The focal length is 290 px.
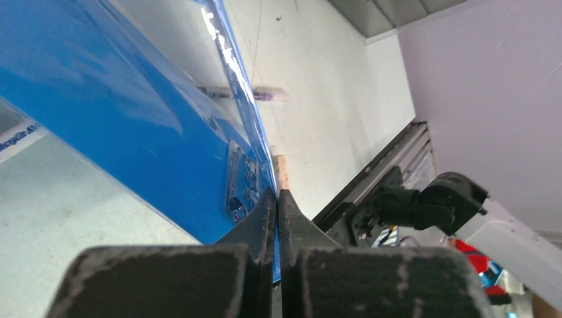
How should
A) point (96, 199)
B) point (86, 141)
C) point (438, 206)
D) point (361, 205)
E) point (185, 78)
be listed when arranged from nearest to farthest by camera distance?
point (86, 141) → point (96, 199) → point (185, 78) → point (438, 206) → point (361, 205)

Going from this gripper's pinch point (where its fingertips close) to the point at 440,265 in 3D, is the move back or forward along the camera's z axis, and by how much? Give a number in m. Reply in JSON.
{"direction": "back", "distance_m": 0.116}

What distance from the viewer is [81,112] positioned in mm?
176

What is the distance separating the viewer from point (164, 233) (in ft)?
0.79

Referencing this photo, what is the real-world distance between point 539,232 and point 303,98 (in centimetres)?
66.3

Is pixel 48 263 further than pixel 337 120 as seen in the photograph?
No

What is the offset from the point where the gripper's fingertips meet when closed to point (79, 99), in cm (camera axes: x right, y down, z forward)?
(-12.5, -5.6, 2.6)

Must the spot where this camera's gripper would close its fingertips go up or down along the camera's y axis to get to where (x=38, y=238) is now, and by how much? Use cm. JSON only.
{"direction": "down", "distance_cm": 3.3}

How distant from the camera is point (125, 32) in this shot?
0.21 metres

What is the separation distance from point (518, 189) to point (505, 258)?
0.37 metres

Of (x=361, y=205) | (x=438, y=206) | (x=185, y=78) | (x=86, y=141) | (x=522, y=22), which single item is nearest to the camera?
(x=86, y=141)

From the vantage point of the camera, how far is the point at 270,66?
1.100 ft

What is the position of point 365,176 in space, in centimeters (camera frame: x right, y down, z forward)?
(14.2, 2.8, 48.6)

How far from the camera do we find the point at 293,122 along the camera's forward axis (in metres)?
0.36

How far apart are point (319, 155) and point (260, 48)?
157mm

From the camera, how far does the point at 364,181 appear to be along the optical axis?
0.48m

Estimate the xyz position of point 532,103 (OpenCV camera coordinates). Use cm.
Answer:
(49.0, -11.2, 55.3)

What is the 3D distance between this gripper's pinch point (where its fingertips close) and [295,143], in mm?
215

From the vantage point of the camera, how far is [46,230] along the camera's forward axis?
0.18 metres

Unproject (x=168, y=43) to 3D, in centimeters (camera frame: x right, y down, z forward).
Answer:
(-10.0, -10.3, 24.9)

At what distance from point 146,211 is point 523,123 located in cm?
70.3

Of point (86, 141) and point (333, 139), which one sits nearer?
point (86, 141)

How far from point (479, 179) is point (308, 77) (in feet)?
1.79

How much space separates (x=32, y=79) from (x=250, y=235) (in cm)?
16.9

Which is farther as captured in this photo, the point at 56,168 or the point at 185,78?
the point at 185,78

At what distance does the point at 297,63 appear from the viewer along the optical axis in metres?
0.37

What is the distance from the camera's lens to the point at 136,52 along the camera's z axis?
0.21m
